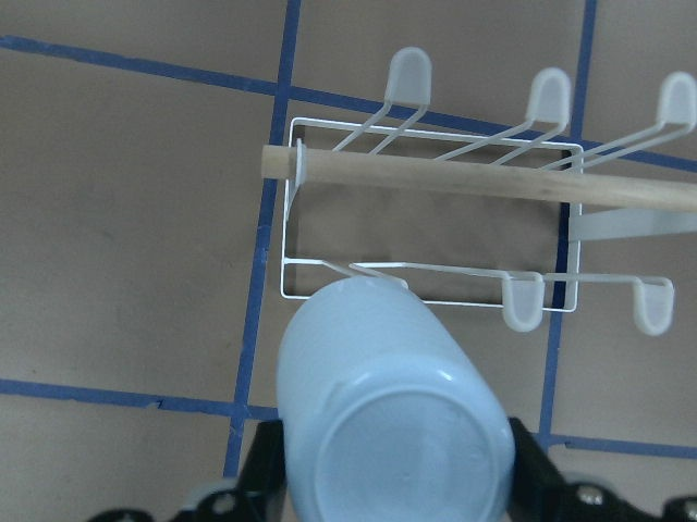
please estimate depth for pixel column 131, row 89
0.358 meters.
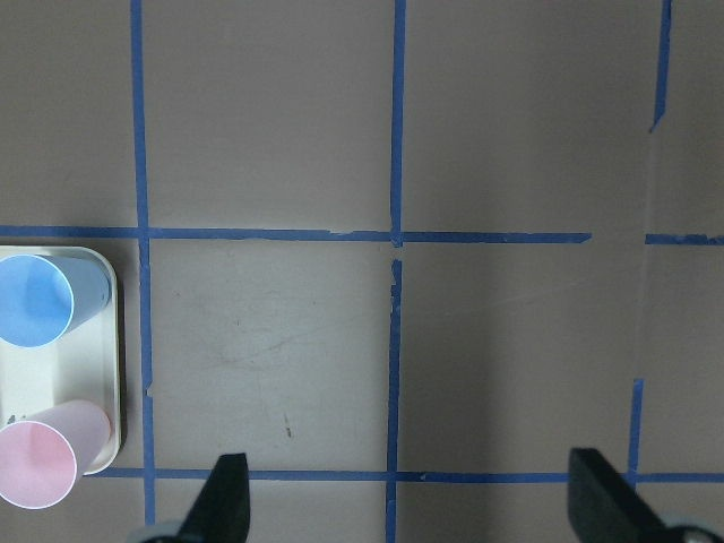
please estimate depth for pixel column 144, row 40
0.467 meters.
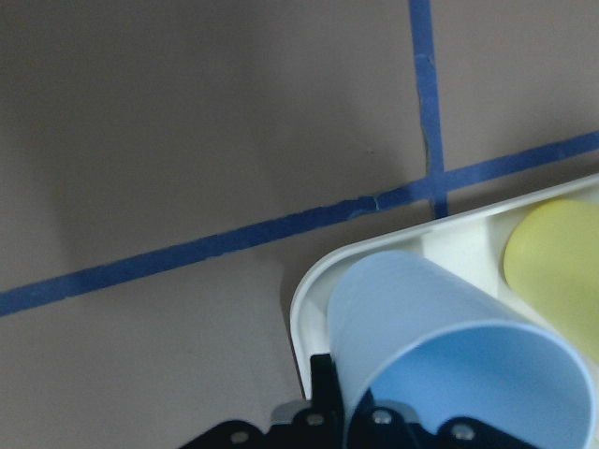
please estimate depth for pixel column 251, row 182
0.190 meters.
